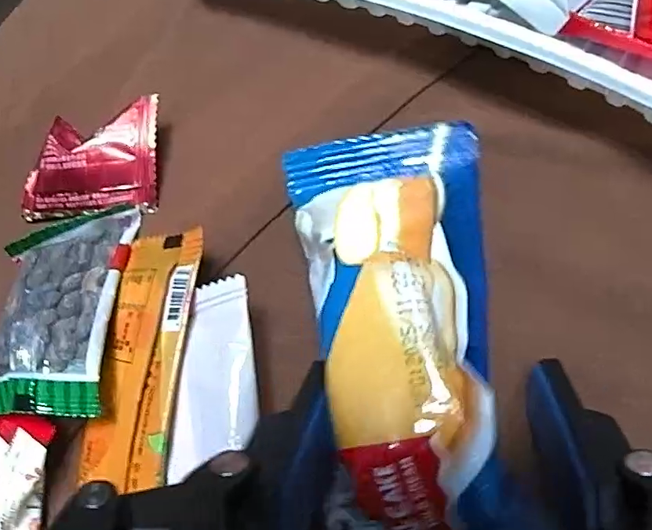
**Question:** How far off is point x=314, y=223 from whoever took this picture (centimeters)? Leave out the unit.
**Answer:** 11.3

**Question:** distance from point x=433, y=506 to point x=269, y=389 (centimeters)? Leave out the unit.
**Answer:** 6.3

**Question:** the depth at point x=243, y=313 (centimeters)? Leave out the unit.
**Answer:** 13.7

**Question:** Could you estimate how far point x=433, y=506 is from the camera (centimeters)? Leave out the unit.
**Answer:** 9.2

